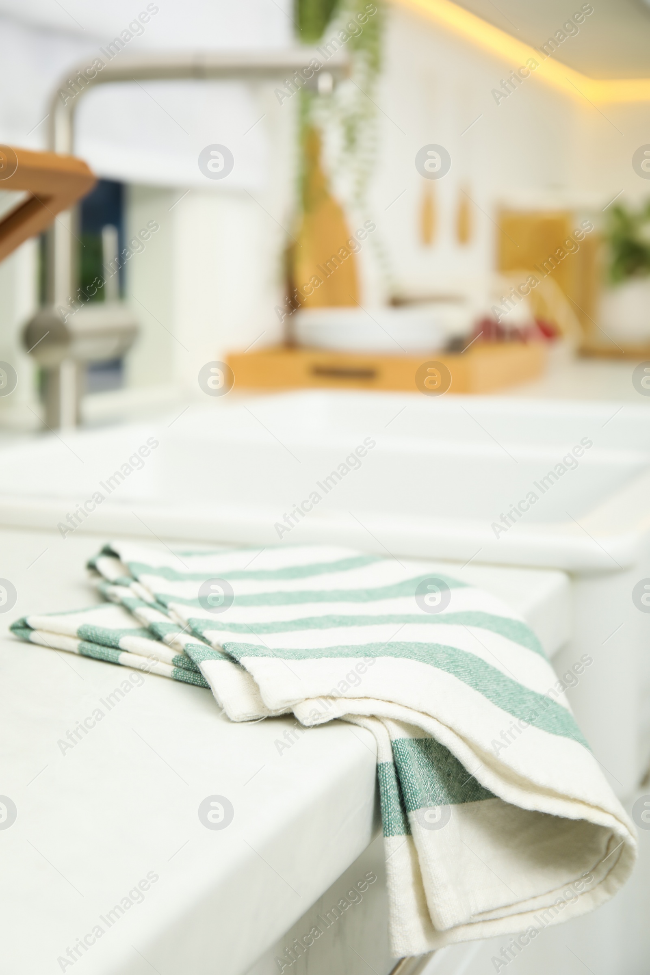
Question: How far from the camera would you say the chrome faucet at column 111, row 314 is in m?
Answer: 1.59 meters.

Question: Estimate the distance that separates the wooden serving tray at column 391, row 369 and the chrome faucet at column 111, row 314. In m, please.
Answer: 0.50 meters.

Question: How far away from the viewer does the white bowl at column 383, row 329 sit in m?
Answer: 2.04 meters.

